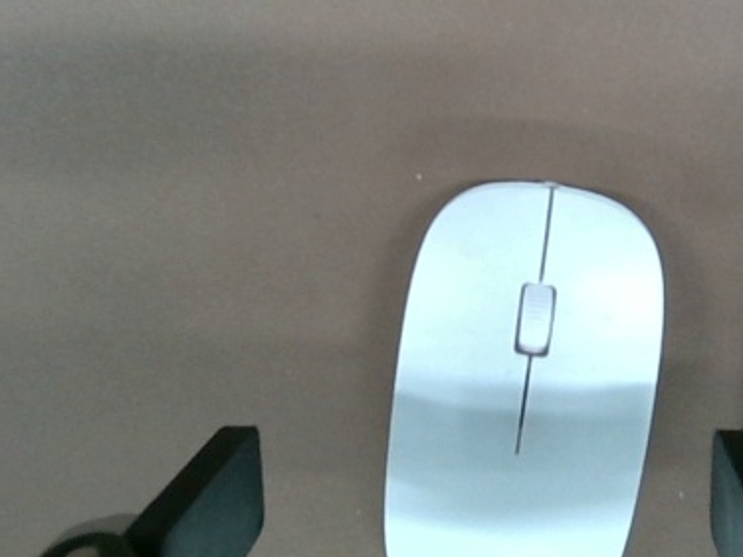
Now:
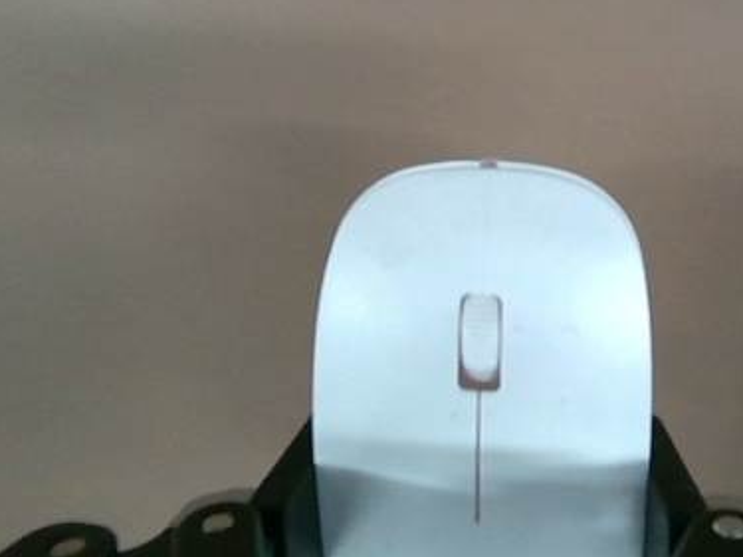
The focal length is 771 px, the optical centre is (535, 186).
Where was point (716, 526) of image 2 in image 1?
on the gripper
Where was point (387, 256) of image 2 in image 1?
moved
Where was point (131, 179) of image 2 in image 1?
out of view
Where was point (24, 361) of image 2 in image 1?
out of view
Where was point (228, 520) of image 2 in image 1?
on the gripper
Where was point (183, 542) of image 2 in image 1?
on the gripper
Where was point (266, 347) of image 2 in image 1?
[25, 274]
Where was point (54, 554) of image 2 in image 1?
on the gripper
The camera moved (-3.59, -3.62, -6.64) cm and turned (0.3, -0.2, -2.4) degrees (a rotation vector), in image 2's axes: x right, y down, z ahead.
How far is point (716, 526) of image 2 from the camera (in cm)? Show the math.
Same point in image 1: it moves with the camera, so can't triangulate
Depth by eye ≈ 11.7 cm
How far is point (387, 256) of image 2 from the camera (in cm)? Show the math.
Same point in image 1: it moved, so can't triangulate
Depth by eye ≈ 12.7 cm
